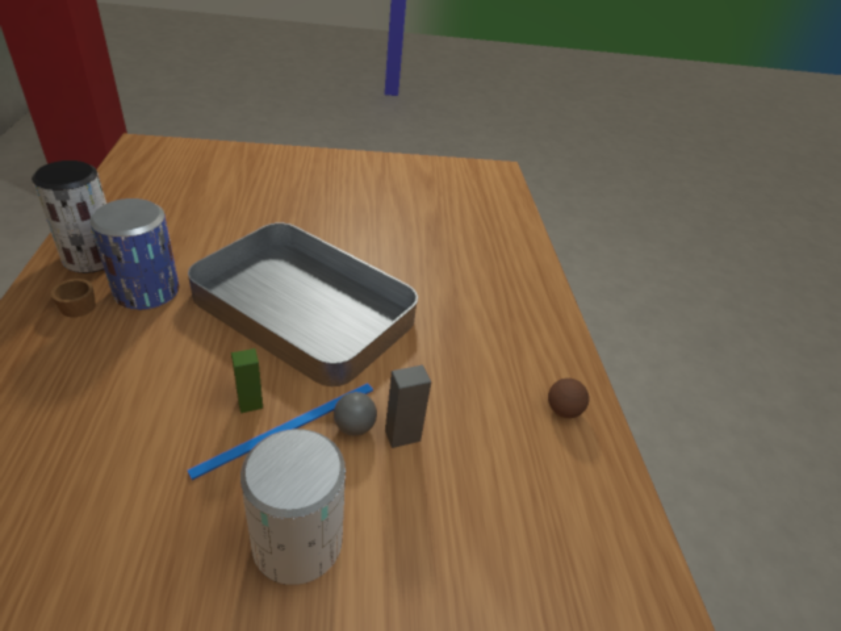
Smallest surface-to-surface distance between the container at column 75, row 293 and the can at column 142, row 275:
1.6cm
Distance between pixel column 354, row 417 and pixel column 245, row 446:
10.7cm
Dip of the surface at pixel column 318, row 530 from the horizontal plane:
90°
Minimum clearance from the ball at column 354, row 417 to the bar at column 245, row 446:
1.3cm
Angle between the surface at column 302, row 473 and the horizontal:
0°
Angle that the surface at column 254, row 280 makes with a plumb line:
90°
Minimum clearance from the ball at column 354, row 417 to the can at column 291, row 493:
7.1cm
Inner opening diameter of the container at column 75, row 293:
3.4cm
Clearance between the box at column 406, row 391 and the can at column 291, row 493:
8.9cm
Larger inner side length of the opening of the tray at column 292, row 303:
24.1cm
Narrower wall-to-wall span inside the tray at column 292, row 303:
16.2cm
